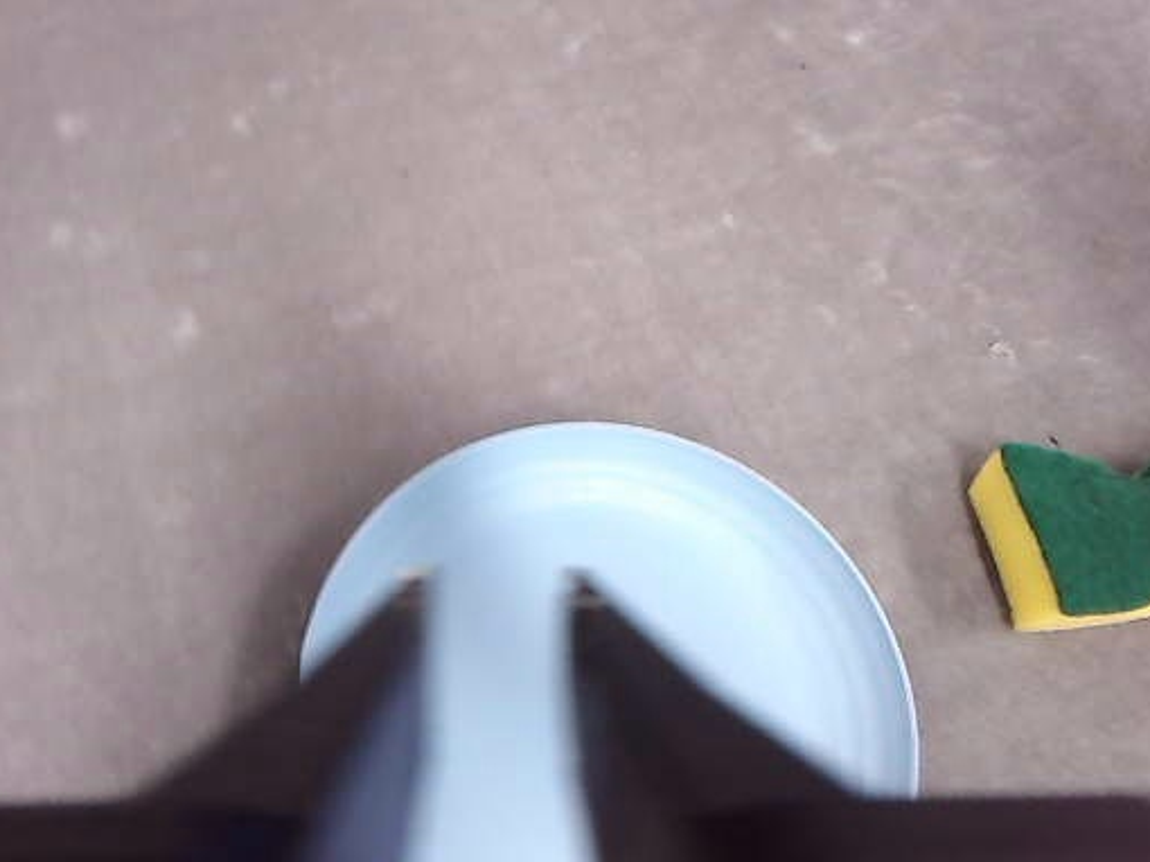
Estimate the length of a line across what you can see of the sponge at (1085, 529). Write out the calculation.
Actual size ≈ 6.4 cm
Edge pixels: (1085, 458), (1087, 625)
Size in the image = sqrt((1087 - 1085)^2 + (625 - 458)^2) = 167 px
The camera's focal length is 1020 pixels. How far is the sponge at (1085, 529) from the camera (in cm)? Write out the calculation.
Distance = focal length * actual size / size in the image = 1020 * 6.4 / 167 = 39.1 cm
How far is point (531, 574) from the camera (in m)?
0.38
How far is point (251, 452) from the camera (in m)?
0.41
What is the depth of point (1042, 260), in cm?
48.6
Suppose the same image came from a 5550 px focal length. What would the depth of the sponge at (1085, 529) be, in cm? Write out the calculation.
Distance = focal length * actual size / size in the image = 5550 * 6.4 / 167 = 212.7 cm
